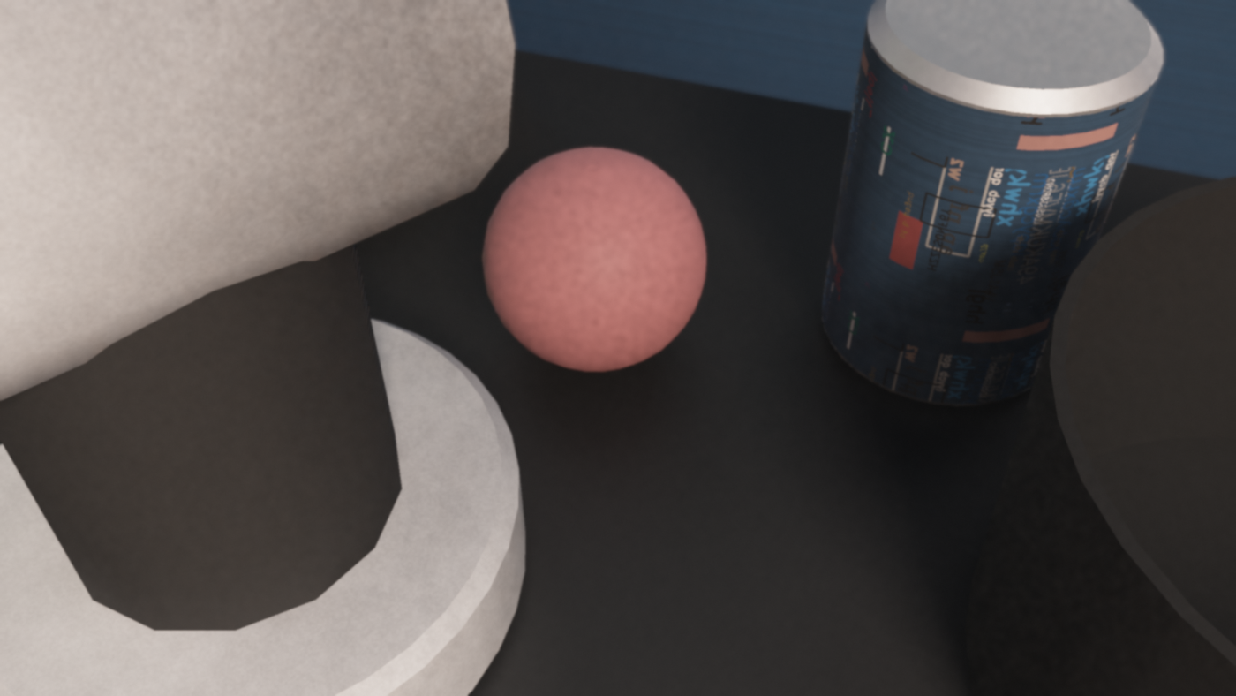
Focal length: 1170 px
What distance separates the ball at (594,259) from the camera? Close to 0.317 m.
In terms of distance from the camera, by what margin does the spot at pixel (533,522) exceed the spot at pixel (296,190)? It's 0.137 m farther away.
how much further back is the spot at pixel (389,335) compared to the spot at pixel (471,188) The spot at pixel (389,335) sits 0.095 m further back.
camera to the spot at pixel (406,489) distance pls Its depth is about 0.287 m.
